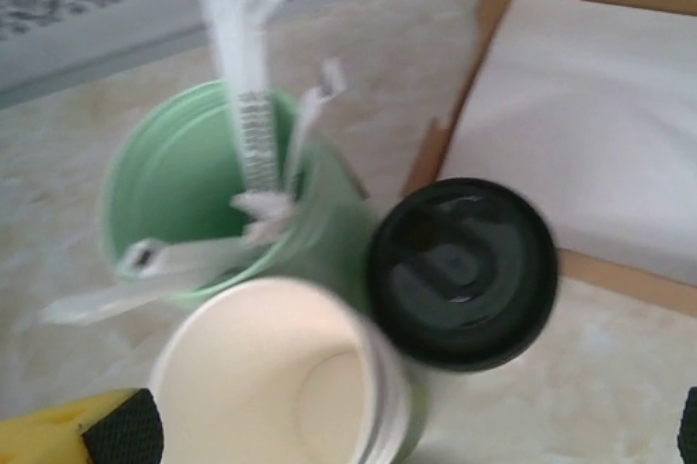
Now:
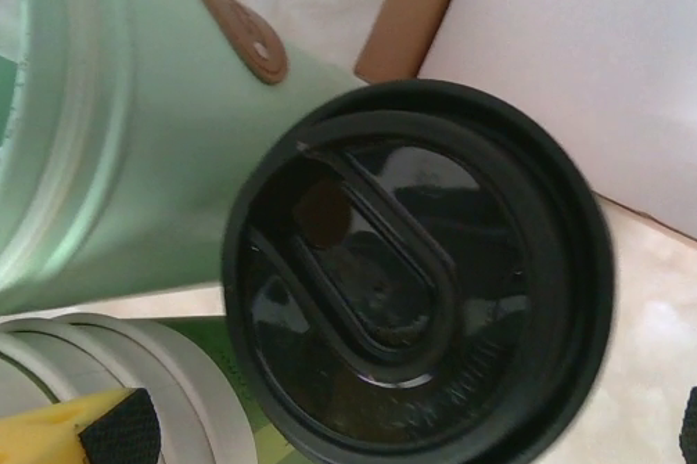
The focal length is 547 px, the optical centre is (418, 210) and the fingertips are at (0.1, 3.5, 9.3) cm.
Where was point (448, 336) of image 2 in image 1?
[490, 276]
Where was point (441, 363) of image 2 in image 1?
[487, 288]
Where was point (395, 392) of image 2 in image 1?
[468, 306]
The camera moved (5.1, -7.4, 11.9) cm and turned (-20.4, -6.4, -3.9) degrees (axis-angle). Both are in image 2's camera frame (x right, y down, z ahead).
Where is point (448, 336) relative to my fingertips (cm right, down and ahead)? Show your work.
Same point in image 1: (490, 276)
Lens distortion: small
Without the rotation = (490, 276) rotated by (20.4, 6.4, 3.9) degrees = (558, 85)
Shift in y = 85 - 336 = -251 px
Pixels from centre = 85 - 210 = -125 px
Depth = (focal length × move down - pixels from centre × move ahead) / shift = (547 × (-7.4) - (-125) × 11.9) / (-251) = (-4047.8 - (-1487.5)) / (-251) = -2560.3 / (-251) = 10.2 cm
Right of the camera = (x - centre x) × depth / focal length = (448 - 418) × 10.2 / 547 = 0.6 cm
Down from the camera = (y - centre y) × depth / focal length = (336 - 210) × 10.2 / 547 = 2.3 cm
From the fingertips = (right, down, depth) - fingertips = (0.6, 2.3, 10.2) - (0.1, 3.5, 9.3) = (0.5, -1.2, 0.9) cm
If I closed now, would that point be between the fingertips? maybe
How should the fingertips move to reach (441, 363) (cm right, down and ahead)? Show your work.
Same point in image 1: (487, 288)
Lens distortion: small
Without the rotation = (487, 288) rotated by (20.4, 6.4, 3.9) degrees = (553, 97)
Shift in y = 97 - 363 = -266 px
Pixels from centre = 97 - 210 = -113 px
Depth = (focal length × move down - pixels from centre × move ahead) / shift = (547 × (-7.4) - (-113) × 11.9) / (-266) = (-4047.8 - (-1344.7)) / (-266) = -2703.1 / (-266) = 10.2 cm
Right of the camera = (x - centre x) × depth / focal length = (441 - 418) × 10.2 / 547 = 0.4 cm
Down from the camera = (y - centre y) × depth / focal length = (363 - 210) × 10.2 / 547 = 2.9 cm
From the fingertips = (right, down, depth) - fingertips = (0.4, 2.9, 10.2) - (0.1, 3.5, 9.3) = (0.3, -0.6, 0.9) cm
If I closed now, would that point be between the fingertips? maybe
